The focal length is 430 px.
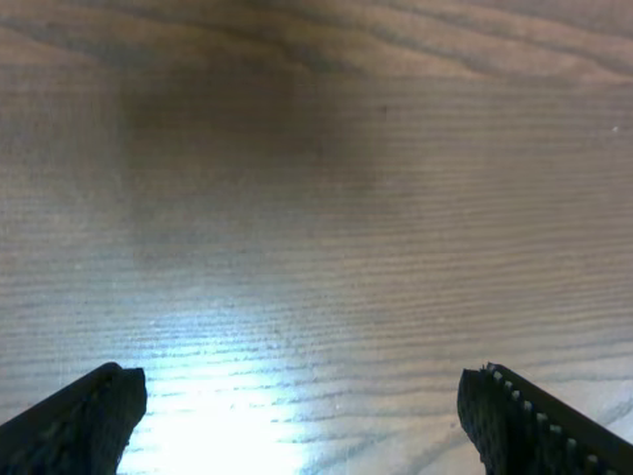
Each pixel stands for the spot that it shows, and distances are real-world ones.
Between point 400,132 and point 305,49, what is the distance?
2.35 inches

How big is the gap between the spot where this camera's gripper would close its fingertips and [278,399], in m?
0.116

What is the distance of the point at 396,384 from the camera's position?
0.218 metres

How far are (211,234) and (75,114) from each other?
0.241 ft

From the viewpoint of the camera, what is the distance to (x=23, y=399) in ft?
0.565

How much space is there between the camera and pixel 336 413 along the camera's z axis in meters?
0.211

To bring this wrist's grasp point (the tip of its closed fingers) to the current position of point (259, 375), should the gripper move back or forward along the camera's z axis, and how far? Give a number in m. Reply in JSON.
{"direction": "forward", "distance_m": 0.104}

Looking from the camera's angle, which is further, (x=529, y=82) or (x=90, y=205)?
(x=529, y=82)

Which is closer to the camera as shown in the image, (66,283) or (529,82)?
(66,283)

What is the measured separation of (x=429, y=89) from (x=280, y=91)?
0.076m

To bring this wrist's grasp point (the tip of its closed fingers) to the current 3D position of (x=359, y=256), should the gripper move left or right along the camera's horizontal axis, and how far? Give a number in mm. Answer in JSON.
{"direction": "right", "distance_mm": 24}

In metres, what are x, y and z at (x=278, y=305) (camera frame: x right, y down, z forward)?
(-0.018, 0.032, 0.199)

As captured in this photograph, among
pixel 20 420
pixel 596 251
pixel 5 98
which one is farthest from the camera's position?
pixel 596 251

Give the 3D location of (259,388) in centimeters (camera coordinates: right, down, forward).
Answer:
(-2.7, 7.1, 19.9)

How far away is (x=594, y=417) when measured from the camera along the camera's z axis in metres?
0.256

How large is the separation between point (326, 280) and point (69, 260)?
11.2 centimetres

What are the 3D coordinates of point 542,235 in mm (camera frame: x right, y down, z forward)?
(124, -1, 238)

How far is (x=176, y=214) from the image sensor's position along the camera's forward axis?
0.185 meters

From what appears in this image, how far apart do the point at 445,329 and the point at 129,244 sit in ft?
0.522

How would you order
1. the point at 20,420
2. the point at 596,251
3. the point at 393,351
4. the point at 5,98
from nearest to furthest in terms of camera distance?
the point at 20,420
the point at 5,98
the point at 393,351
the point at 596,251

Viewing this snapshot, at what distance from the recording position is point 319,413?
8.20 inches

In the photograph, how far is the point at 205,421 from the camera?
19.3cm

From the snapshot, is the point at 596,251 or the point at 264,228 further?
the point at 596,251

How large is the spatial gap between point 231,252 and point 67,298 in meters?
0.070

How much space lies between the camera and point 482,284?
0.751 feet

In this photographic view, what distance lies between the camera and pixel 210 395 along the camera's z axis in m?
0.193

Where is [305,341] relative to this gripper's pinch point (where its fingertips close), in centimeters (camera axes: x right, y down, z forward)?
(-0.2, 1.5, 10.9)
